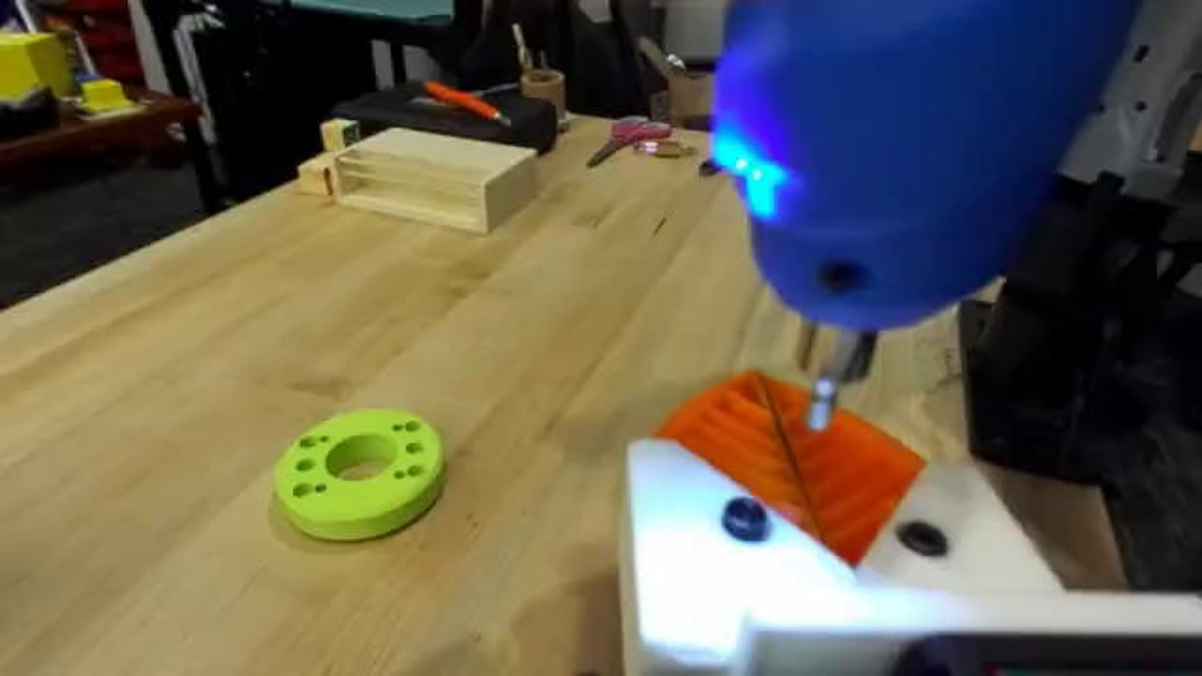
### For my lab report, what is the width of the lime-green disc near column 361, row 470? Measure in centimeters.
Looks like 8.5 centimeters.

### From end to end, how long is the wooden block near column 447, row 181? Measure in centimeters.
Around 21.0 centimeters long.

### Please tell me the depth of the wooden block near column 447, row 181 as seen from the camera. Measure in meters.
I'd estimate 0.676 meters.

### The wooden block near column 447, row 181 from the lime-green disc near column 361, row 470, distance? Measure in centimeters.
Close to 36.8 centimeters.

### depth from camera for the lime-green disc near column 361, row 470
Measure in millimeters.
392 millimeters.

